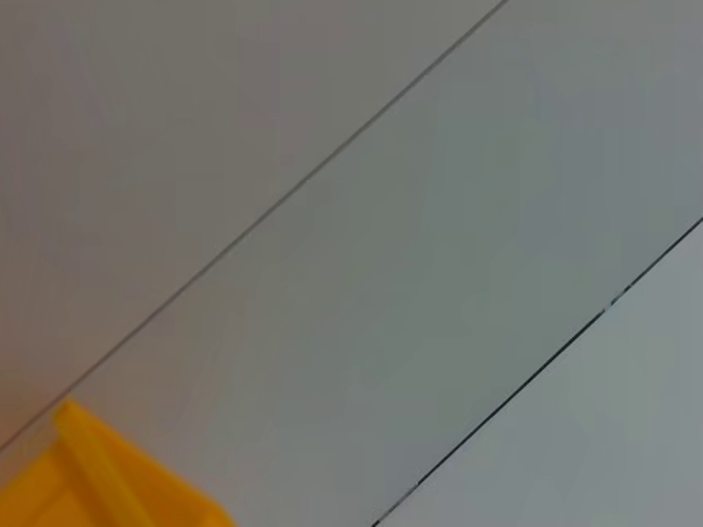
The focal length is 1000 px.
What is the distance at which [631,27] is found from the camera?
0.603m

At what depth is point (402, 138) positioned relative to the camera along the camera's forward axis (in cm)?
52.9

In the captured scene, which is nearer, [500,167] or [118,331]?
[118,331]

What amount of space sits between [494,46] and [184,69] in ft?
0.617

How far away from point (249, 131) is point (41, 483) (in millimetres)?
179

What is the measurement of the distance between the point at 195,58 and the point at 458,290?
305mm

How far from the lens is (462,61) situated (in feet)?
1.714

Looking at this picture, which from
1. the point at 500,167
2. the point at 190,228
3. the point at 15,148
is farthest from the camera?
the point at 500,167

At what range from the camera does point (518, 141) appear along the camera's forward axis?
601mm

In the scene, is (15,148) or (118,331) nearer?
(15,148)

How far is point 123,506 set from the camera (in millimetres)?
400

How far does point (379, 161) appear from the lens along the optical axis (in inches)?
20.85

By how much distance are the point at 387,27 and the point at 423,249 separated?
6.84 inches

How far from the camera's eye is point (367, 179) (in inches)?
20.92

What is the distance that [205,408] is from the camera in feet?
1.862

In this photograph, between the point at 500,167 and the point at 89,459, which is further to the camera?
the point at 500,167

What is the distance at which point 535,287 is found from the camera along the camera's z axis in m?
0.741

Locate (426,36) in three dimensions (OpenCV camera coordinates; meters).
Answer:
(0.037, -0.110, 0.493)

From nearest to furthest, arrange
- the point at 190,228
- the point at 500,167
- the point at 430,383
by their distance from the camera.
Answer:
the point at 190,228 < the point at 500,167 < the point at 430,383

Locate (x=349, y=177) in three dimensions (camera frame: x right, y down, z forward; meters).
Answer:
(-0.001, -0.045, 0.521)

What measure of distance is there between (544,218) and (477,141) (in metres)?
0.129

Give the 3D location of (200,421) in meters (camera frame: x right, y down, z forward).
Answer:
(-0.087, 0.091, 0.572)

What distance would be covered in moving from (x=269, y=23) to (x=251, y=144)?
0.060 m
